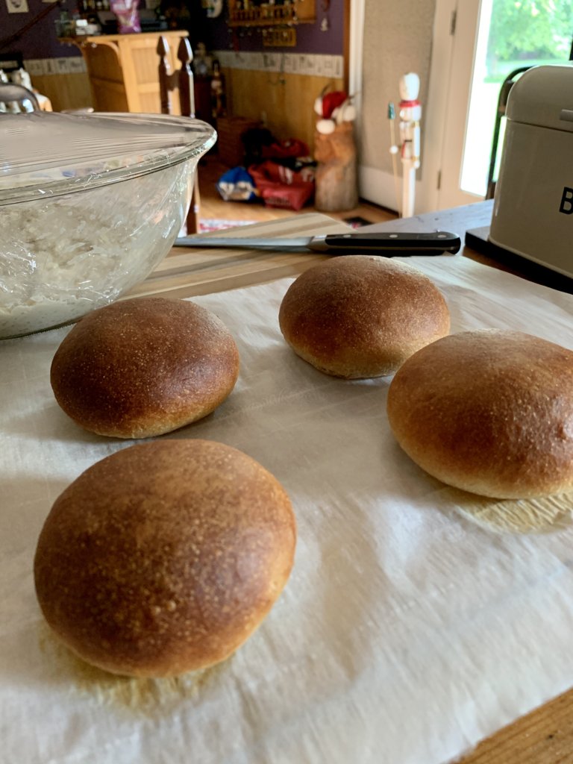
(1) How long would the chef's knife be if I held it up to a ruler? Answer in a sentence.
Solution: Based on the photo, the length of the chef's knife is estimated at 30.6 centimeters.
